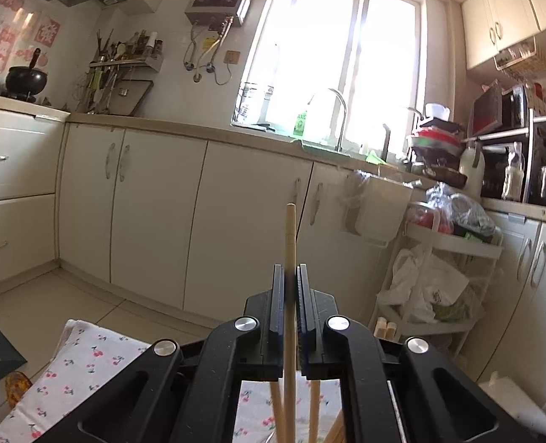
What is the direct line distance between the spot at 135,62 and the spot at 454,224?
[A] 43.2 centimetres
[B] 172.6 centimetres
[C] 68.5 centimetres
[D] 108.8 centimetres
-> [B] 172.6 centimetres
Please estimate how far the spot at 109,372 lies from the spot at 426,55.
[A] 513.1 centimetres
[B] 199.5 centimetres
[C] 124.4 centimetres
[D] 319.9 centimetres
-> [B] 199.5 centimetres
Range to the spot at 385,316?
[A] 36.5 centimetres
[B] 173.9 centimetres
[C] 79.7 centimetres
-> [C] 79.7 centimetres
Which is more close to camera, the spot at 416,64 or the spot at 454,224?
[A] the spot at 416,64
[B] the spot at 454,224
-> [B] the spot at 454,224
